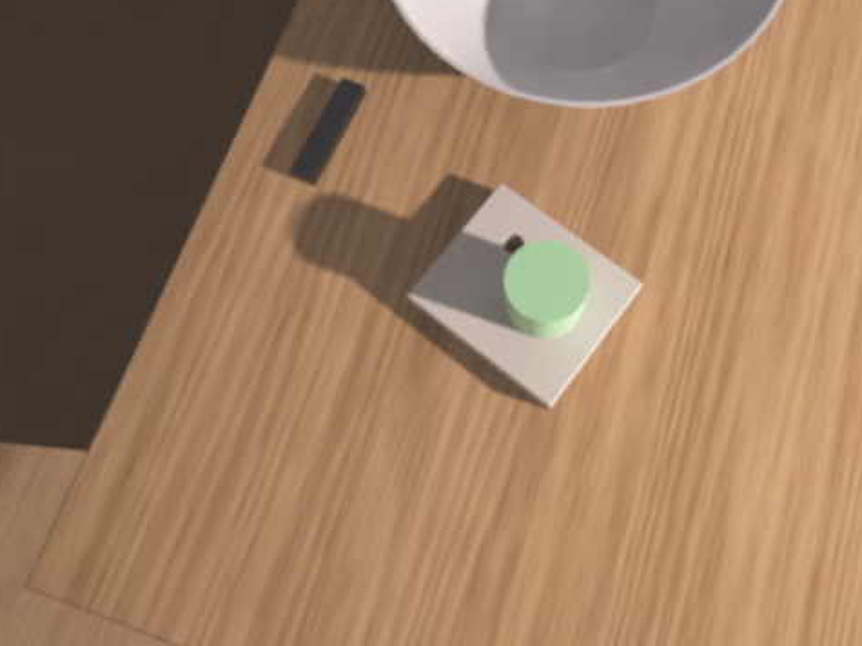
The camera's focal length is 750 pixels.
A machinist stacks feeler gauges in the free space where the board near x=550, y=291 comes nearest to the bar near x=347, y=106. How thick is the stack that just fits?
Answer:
80 mm
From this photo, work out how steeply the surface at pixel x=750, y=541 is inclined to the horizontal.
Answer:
0°
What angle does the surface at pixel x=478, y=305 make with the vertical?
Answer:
90°
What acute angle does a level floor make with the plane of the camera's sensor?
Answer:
14°
